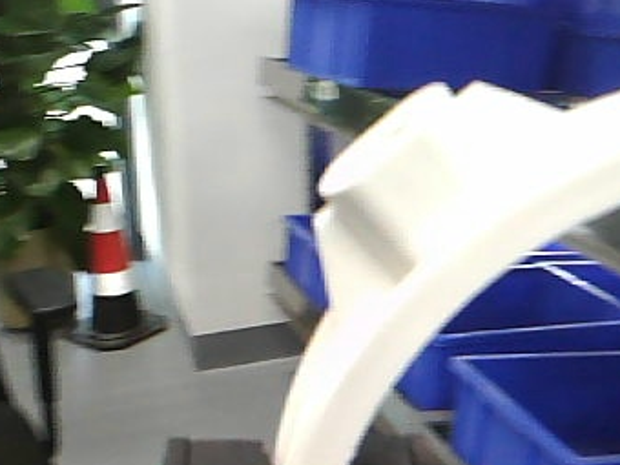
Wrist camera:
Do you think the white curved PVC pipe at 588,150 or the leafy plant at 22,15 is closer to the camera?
Should be the white curved PVC pipe.
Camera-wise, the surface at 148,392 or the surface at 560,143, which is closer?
The nearer one is the surface at 560,143.
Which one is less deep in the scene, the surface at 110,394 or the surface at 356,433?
The surface at 356,433, I think.
